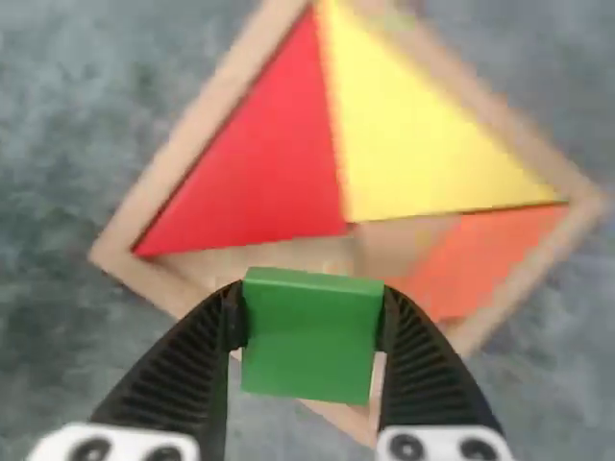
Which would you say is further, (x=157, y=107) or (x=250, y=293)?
(x=157, y=107)

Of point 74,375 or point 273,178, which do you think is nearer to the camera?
point 273,178

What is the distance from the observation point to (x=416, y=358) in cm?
9.8

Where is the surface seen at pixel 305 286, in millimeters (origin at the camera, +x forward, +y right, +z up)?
(117, 1, -17)

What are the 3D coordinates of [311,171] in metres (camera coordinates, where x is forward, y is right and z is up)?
(0.143, 0.003, 0.018)

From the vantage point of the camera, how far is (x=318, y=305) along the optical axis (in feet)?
0.389

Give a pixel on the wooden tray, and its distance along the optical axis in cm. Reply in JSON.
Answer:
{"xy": [120, 259], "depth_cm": 15.3}

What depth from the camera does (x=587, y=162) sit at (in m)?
0.152

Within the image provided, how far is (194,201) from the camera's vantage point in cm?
14.6

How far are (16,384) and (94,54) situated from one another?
4.93 inches

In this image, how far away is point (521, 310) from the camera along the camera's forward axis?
0.164 m

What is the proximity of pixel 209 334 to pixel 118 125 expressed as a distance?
0.082m

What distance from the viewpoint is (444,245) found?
149 millimetres

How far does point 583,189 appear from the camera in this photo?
0.151 metres

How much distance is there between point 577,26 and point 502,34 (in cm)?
2.5

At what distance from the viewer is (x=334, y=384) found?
4.92 inches

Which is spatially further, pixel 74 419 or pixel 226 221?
pixel 74 419

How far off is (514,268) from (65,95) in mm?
161
